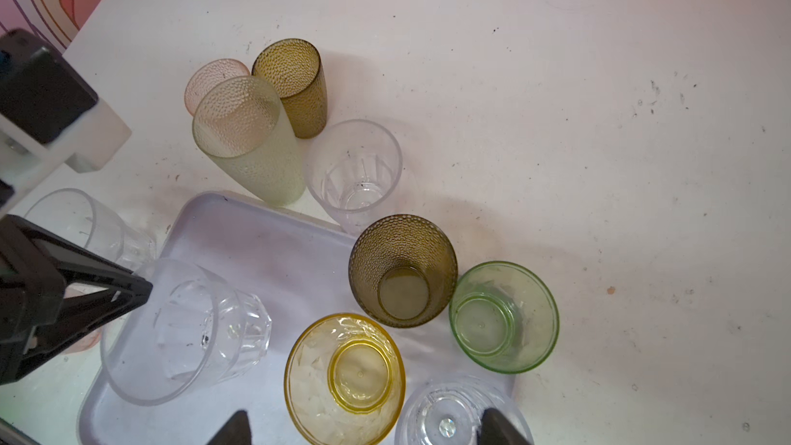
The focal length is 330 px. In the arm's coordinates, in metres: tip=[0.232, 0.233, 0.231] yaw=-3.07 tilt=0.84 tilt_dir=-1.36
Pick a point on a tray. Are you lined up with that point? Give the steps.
Tray: pixel (280, 256)
Spot straight below the gripper: (392, 391)
Offset right in the picture: about -0.115 m
Offset up in the picture: about 0.126 m
Picture right, in the arm's axes = (cos(yaw), sin(yaw)) = (cos(-3.07), sin(-3.07)) = (-0.997, -0.072)
Picture up, in the arm's axes = (-sin(yaw), cos(yaw)) = (0.072, -0.997)
Move = offset right * picture right + offset up * picture up = -0.115 * (-0.997, -0.072) + 0.126 * (0.072, -0.997) = (0.124, -0.117) m
New position = tip + move = (0.232, 0.233) + (0.124, -0.117) = (0.356, 0.116) m
Distance to move = sqrt(0.124^2 + (-0.117)^2) = 0.170 m
Lined up (within 0.02 m)? 0.170 >= 0.02, so no
